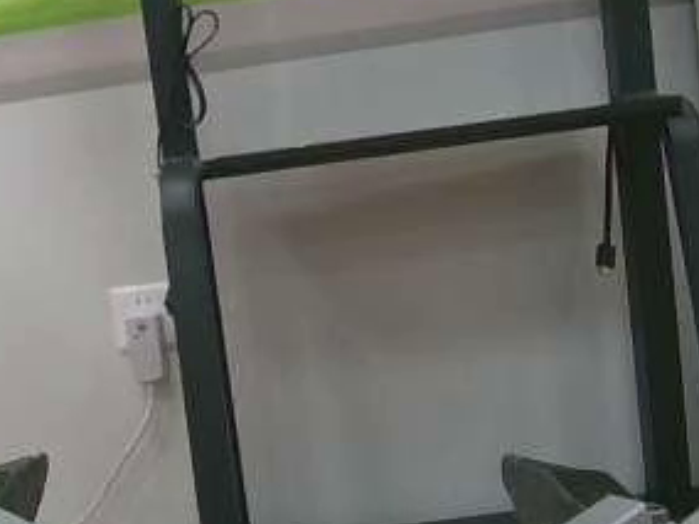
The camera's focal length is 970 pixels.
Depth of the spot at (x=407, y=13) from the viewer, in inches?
roughly 47.9 inches
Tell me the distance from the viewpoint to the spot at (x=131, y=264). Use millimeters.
roughly 1232 millimeters
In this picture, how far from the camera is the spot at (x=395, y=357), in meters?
roughly 1.274 meters
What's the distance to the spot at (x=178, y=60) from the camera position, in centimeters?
roughly 106.2 centimeters
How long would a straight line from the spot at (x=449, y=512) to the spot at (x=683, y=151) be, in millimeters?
roughly 567 millimeters
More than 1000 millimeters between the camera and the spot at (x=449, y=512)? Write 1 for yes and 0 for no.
1
